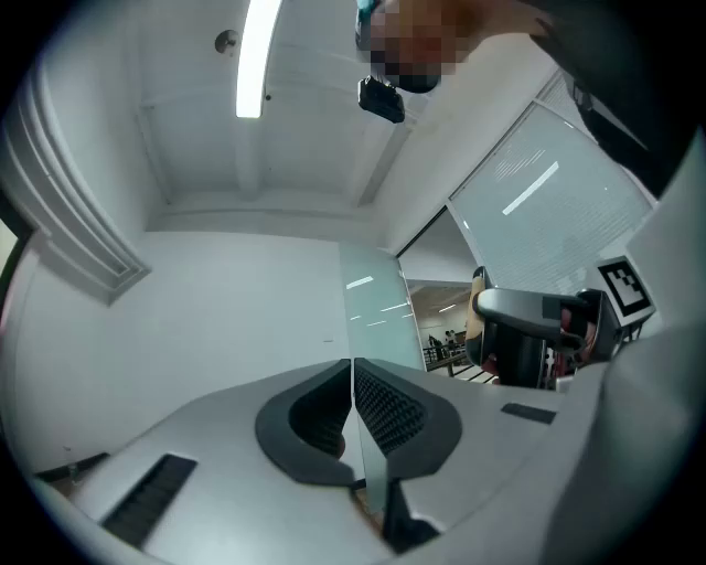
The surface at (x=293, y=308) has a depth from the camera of 1.39 meters.
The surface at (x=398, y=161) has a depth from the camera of 1.84 meters.
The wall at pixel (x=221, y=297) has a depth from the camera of 1.20 meters.
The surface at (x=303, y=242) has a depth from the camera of 1.64 meters.
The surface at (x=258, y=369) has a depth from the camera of 1.12 meters.
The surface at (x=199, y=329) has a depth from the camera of 1.04 meters.
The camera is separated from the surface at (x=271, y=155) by 1.52 meters.
